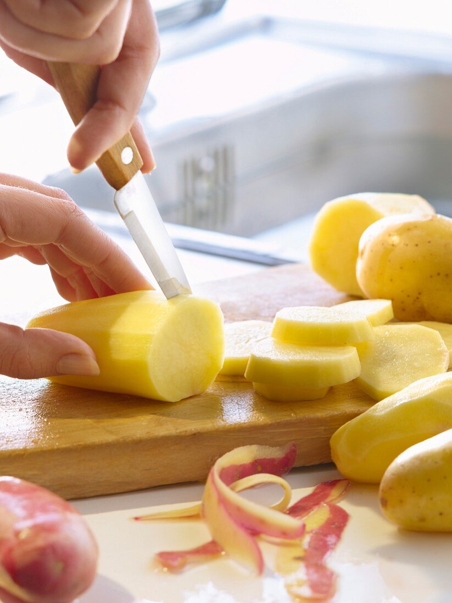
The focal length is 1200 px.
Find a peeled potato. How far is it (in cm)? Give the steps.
Location: (145, 343)
Edge pixels: (27, 326), (223, 352)
Apparent size = √((223 - 27)² + (352 - 326)²) = 198 px
True size ≈ 7.4 cm
Depth = focal length × true size / apparent size = 1200 × 7.4 / 198 = 44.8 cm
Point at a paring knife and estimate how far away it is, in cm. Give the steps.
Location: (126, 181)
Edge pixels: (66, 63), (180, 293)
Apparent size = √((180 - 66)² + (293 - 63)²) = 257 px
True size ≈ 9.6 cm
Depth = focal length × true size / apparent size = 1200 × 9.6 / 257 = 44.8 cm
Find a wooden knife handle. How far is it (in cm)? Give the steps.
Location: (80, 104)
Edge pixels: (63, 63), (128, 180)
Apparent size = √((128 - 63)² + (180 - 63)²) = 134 px
True size ≈ 4.6 cm
Depth = focal length × true size / apparent size = 1200 × 4.6 / 134 = 41.2 cm
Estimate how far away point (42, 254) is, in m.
0.502
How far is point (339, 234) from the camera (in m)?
0.564
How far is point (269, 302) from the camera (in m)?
0.563
